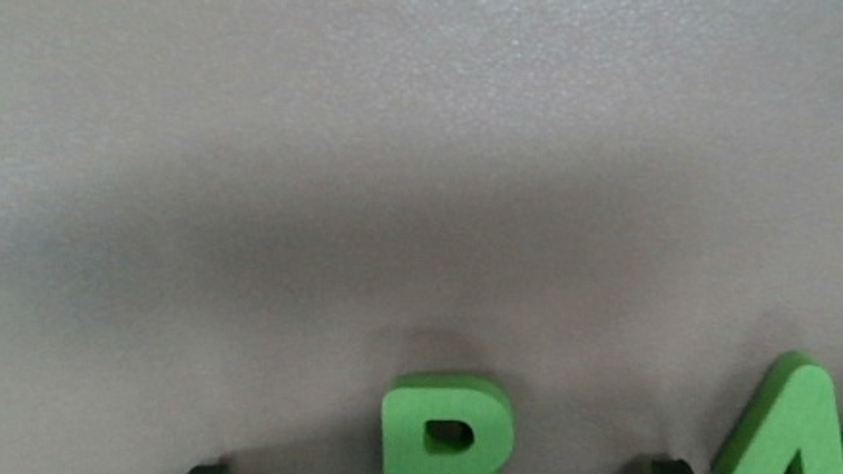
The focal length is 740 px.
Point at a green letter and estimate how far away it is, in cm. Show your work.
Position in the image: (446, 425)
Opposite edges: (385, 457), (507, 457)
Span in the image = 507 - 385 = 122 px
Physical span ≈ 2.3 cm
Distance from the camera = focal length × physical span / span in the image = 740 × 2.3 / 122 = 14.0 cm
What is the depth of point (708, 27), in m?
0.136
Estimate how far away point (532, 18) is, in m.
0.136
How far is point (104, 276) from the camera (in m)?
0.141
